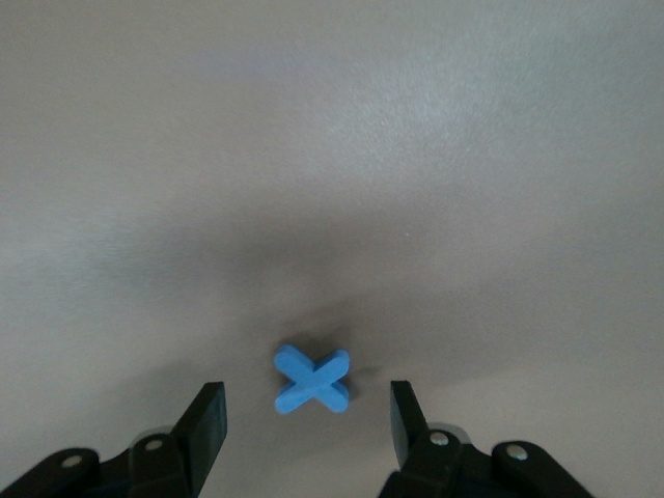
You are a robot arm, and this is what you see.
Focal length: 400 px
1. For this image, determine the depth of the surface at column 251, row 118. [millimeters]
It's about 166 mm away.
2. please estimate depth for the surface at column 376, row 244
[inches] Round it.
7 in from the camera.
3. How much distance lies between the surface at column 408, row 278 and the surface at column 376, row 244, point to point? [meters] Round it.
Roughly 0.02 m in a straight line.
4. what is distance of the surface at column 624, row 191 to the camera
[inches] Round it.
Approximately 7 in.
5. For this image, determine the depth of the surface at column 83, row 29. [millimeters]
Somewhere near 162 mm.
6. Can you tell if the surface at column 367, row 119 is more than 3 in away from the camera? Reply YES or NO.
YES
